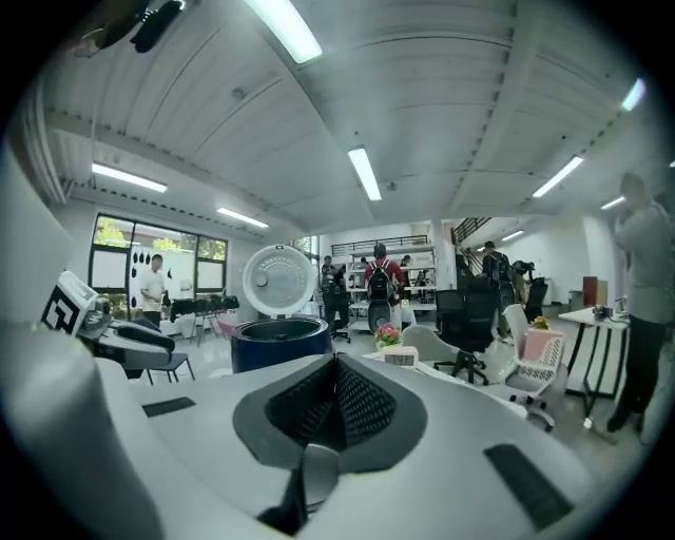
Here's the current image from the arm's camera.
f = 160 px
Q1. Compared with the spot at (409, 253), is the dark blue rice cooker at pixel (280, 340) farther from the camera? Return a boolean.
A1. False

Q2. At what distance from the camera does the spot at (362, 128) appear in centimetres?
A2. 143

Q3. Range to the spot at (448, 190) in centimetres?
A3. 252

Q4. Can you tell how far the spot at (381, 175) is from the camera in centimetres?
A4. 229

Q5. Estimate depth: the spot at (295, 213). [centimetres]
A5. 362

Q6. does the spot at (444, 164) exceed 90 centimeters in distance from the camera
Return a boolean.
A6. True

Q7. How far off is the spot at (384, 178) from whoever took this picture in centimetres?
A7. 237

